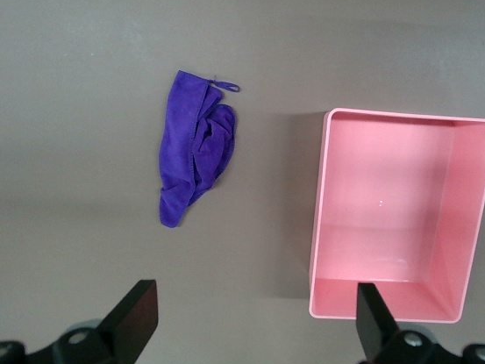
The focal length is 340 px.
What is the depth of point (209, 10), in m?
0.516
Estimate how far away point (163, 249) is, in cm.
59.9
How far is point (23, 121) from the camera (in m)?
0.545
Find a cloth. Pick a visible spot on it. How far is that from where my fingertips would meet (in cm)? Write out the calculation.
Where the fingertips would meet: pixel (260, 289), depth ~ 16.4 cm
Cloth: pixel (199, 128), depth ~ 52.3 cm
Forward = object depth - fingertip depth = 52.3 - 16.4 = 35.9 cm
Right of the fingertips ~ -11.8 cm
Down from the fingertips ~ -11.7 cm
Total distance = sqrt(forward**2 + right**2 + down**2) = sqrt(35.9**2 + (-11.8)**2 + (-11.7)**2) = 39.6 cm
